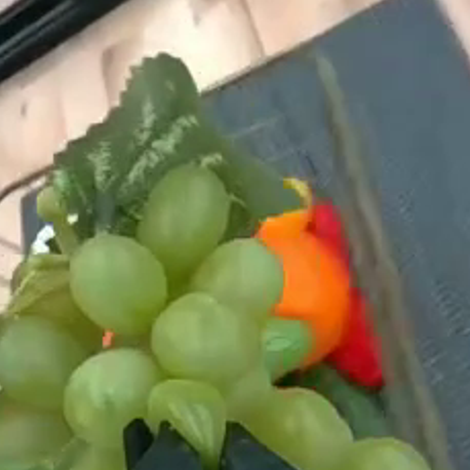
Prompt: The green fruit at x=185, y=212 less wide than 30 mm?
Response: yes

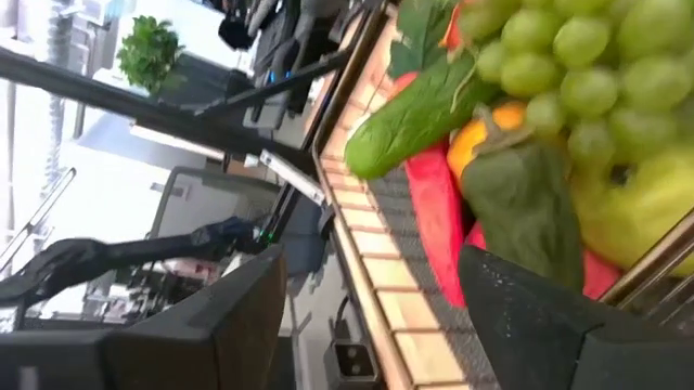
Prompt: The cucumber at x=410, y=124 less wide than 80 mm?
Response: yes

